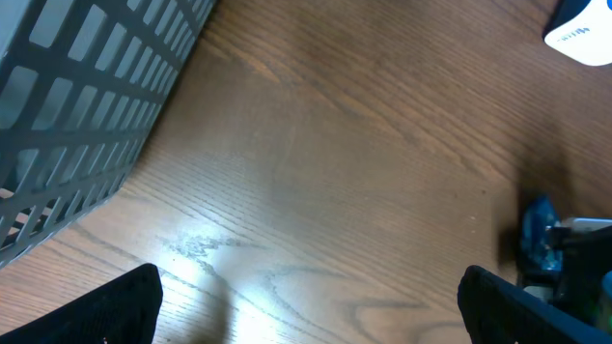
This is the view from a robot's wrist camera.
How far does the surface at (90, 164) lie from the point of view of this shot (cm)? A rough figure will do. Just the number. Answer: 22
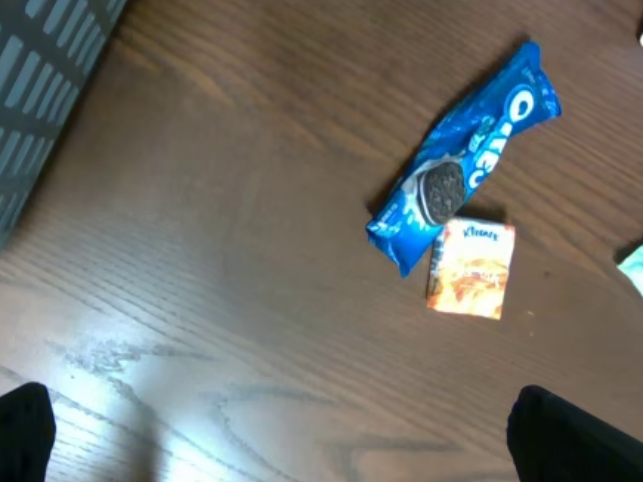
How far does the surface at (0, 148) lie from the point of view of this shot (cm)? A rough figure will do. Just the number. Answer: 23
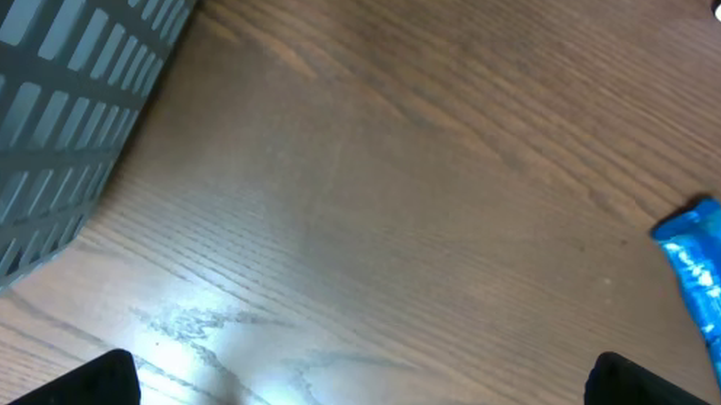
How far does the surface at (679, 349) lie from the point of view of this shot (cm)? A rough figure will do. Just the number. Answer: 42
